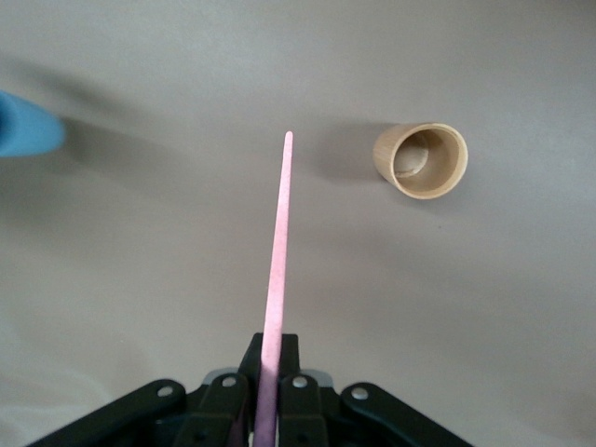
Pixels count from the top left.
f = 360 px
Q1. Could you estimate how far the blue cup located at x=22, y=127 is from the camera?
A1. 40.9 cm

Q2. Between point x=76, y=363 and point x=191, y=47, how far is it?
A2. 55.2 cm

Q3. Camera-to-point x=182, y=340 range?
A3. 59.6 cm

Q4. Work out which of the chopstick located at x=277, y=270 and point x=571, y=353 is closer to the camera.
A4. The chopstick located at x=277, y=270

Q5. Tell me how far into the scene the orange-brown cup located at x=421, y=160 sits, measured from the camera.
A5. 49.6 cm

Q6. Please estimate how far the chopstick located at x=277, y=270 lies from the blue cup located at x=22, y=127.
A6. 40.9 cm

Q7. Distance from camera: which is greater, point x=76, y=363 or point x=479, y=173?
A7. Point x=76, y=363

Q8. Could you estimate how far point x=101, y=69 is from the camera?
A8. 49.0 cm

